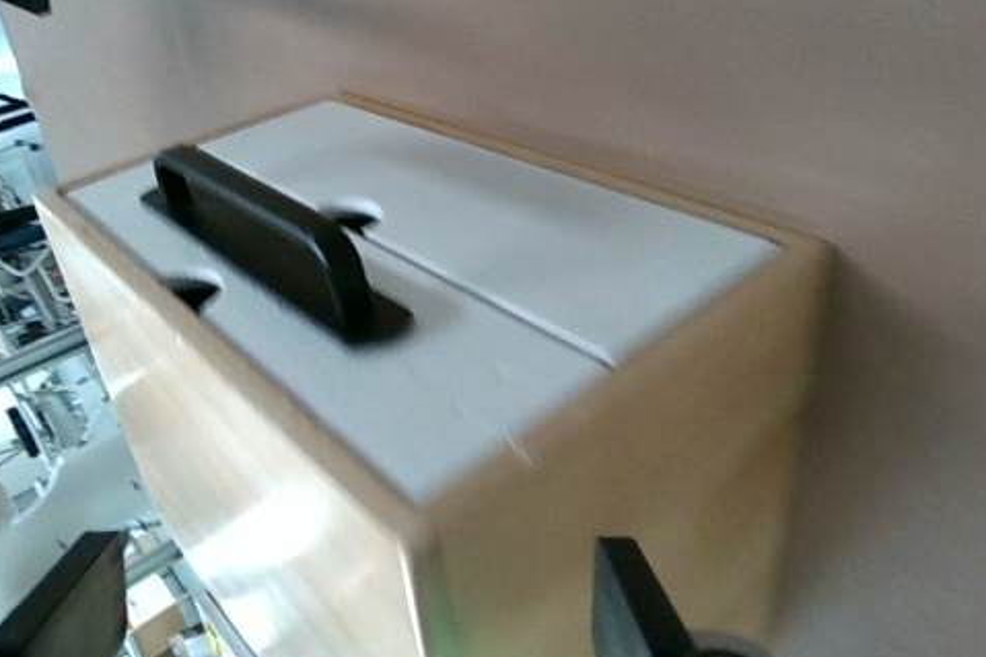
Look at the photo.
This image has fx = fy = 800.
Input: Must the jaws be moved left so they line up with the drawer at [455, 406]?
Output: no
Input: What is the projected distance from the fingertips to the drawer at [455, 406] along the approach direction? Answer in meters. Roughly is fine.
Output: 0.08
